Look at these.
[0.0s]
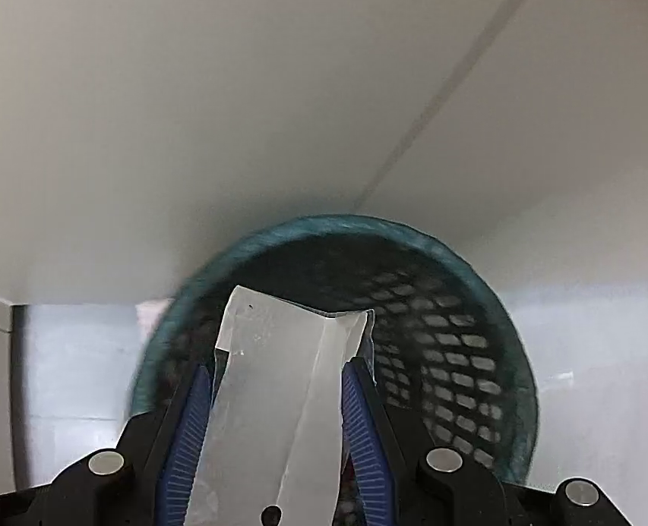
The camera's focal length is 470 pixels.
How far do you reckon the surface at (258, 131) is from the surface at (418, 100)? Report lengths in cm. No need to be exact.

8

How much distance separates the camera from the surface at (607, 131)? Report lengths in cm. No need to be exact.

25

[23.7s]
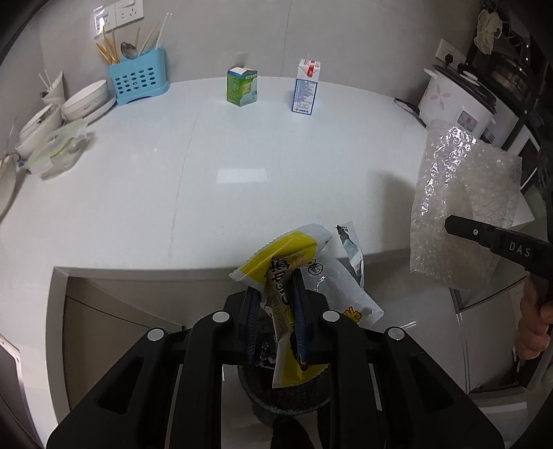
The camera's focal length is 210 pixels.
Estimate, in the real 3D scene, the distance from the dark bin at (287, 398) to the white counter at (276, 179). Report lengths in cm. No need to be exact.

55

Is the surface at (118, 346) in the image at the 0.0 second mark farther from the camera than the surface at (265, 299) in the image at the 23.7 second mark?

yes

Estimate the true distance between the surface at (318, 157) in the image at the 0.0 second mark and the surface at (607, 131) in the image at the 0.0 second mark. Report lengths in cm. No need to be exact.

19

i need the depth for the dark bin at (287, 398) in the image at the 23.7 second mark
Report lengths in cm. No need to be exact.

43

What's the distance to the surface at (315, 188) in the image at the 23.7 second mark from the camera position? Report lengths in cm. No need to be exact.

28

